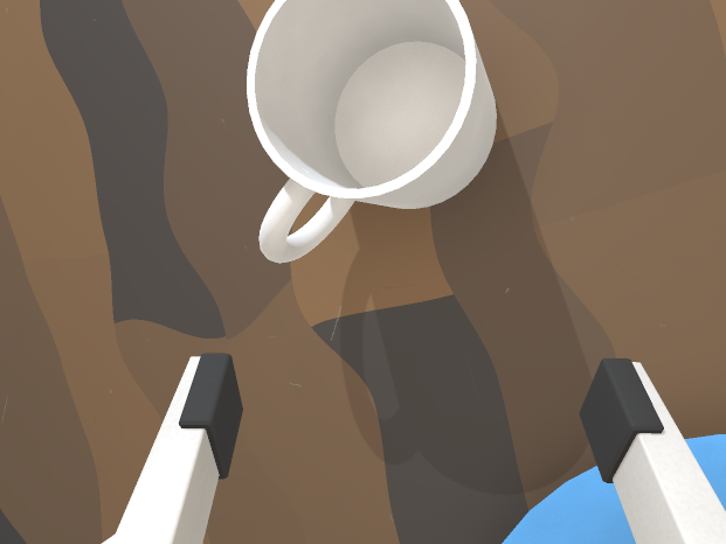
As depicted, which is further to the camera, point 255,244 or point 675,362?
point 255,244

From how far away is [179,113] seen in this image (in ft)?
0.90

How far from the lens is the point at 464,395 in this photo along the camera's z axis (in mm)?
239

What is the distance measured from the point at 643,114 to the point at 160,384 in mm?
262

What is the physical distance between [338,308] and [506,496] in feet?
0.37

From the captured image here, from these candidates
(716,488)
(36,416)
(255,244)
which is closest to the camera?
(716,488)

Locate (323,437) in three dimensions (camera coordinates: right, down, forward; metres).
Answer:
(-0.019, 0.080, 0.262)

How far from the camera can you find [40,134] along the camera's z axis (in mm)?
304

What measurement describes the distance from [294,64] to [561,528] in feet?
0.69

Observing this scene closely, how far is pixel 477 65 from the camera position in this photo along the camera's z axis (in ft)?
0.52

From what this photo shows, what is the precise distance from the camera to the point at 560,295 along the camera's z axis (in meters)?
0.22

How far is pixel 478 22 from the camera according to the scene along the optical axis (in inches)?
8.92

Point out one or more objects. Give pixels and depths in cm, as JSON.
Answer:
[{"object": "mug", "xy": [366, 95], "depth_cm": 24.0}]

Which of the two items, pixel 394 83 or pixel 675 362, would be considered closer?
pixel 675 362

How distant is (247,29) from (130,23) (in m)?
0.07

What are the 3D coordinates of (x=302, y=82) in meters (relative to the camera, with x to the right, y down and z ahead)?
(-0.023, -0.073, 0.208)

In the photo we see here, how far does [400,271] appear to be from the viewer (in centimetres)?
24.5

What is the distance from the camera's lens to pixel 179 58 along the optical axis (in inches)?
10.75
